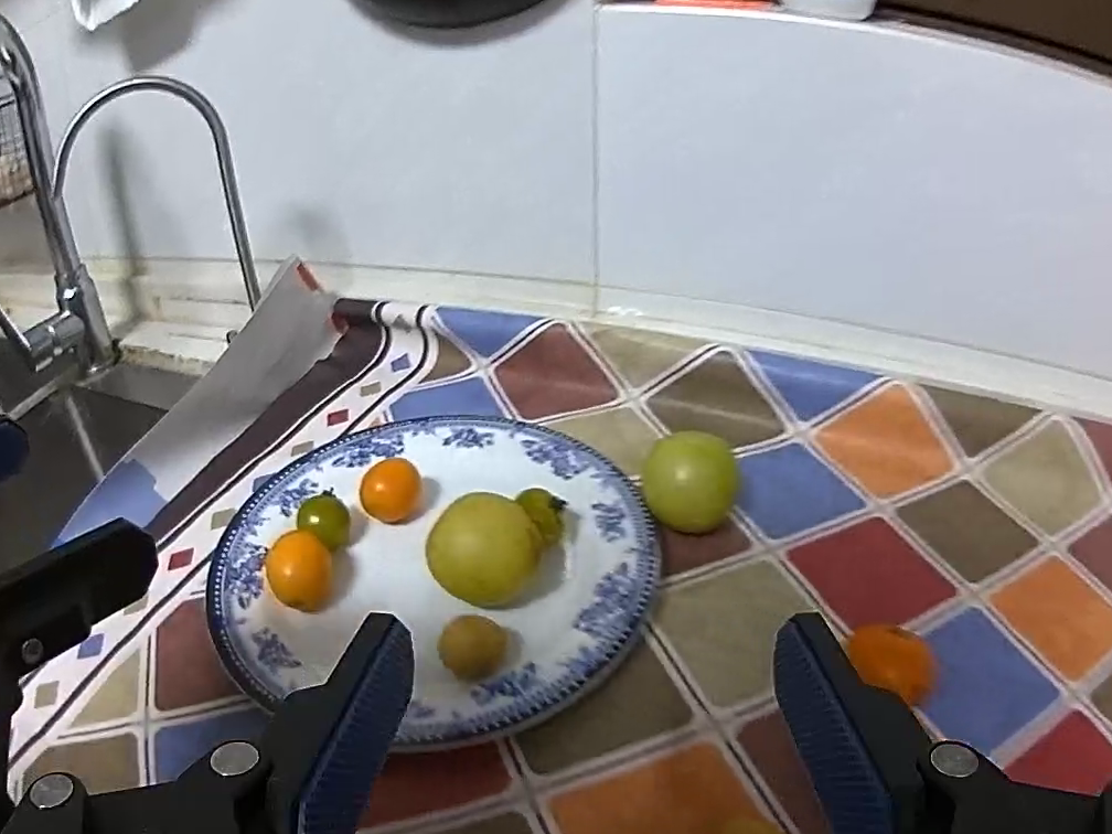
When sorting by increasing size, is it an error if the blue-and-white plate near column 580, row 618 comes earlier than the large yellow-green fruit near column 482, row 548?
Yes.

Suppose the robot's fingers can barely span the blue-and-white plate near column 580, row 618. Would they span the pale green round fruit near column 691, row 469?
Yes.

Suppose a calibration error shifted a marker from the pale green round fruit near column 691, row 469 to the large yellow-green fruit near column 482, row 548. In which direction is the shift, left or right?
Left.

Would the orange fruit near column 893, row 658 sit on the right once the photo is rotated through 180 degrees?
No.

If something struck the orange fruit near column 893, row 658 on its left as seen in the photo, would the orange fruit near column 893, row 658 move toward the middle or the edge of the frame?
The edge.

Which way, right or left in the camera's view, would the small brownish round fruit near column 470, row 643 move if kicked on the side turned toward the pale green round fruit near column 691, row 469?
Left.

